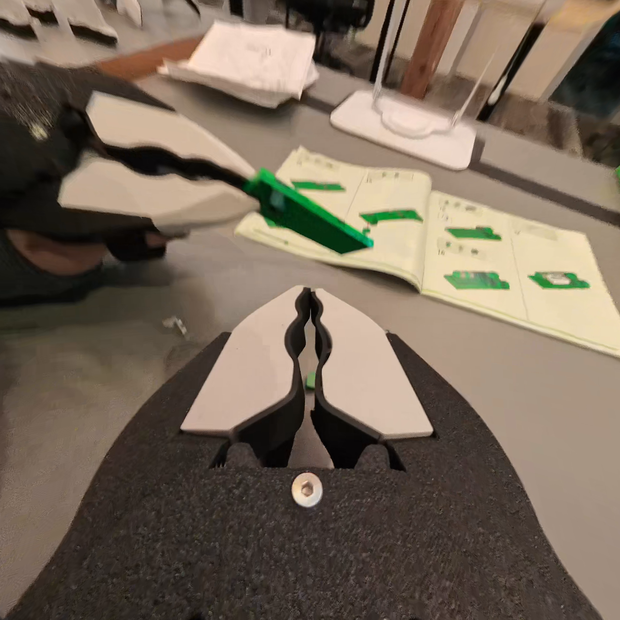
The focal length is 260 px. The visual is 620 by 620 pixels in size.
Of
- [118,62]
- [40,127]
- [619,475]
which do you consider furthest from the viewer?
[118,62]

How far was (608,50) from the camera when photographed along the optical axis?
2.405m

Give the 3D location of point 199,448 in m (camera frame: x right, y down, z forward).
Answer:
(-0.025, 0.032, 0.060)

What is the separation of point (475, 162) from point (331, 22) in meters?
2.063

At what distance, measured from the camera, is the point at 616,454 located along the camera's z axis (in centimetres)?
19.1

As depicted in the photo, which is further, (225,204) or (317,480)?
(225,204)

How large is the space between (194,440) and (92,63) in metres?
0.530

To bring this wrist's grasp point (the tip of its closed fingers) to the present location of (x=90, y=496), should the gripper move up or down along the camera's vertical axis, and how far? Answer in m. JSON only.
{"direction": "down", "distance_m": 0.047}

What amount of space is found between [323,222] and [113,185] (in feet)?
0.363

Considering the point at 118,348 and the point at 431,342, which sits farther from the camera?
the point at 431,342

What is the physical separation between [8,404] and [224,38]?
563 mm

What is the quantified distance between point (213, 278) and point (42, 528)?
17.8 centimetres

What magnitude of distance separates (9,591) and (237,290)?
0.198m

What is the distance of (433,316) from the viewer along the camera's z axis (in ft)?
0.779

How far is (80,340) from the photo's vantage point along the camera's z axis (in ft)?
0.613

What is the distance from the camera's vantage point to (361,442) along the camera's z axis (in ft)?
0.217

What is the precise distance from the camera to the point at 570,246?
0.315 metres

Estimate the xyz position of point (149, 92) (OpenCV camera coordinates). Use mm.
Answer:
(-238, -323, 387)

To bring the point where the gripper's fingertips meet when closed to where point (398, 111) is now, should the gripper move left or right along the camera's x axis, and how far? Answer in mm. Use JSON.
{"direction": "right", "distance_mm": 151}

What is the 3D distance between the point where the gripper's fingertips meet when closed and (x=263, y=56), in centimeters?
44.8

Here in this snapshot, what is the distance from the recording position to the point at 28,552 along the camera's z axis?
0.426 feet

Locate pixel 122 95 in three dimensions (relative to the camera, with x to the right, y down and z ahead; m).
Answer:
(-0.097, -0.111, 0.134)

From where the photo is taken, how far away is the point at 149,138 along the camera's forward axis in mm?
133

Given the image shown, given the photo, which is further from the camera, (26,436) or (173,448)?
(26,436)

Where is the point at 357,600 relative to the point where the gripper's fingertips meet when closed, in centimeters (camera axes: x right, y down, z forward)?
(0.7, 5.2, -10.6)

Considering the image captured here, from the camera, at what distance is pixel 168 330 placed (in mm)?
199

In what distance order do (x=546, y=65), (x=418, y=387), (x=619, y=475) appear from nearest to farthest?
(x=418, y=387) → (x=619, y=475) → (x=546, y=65)
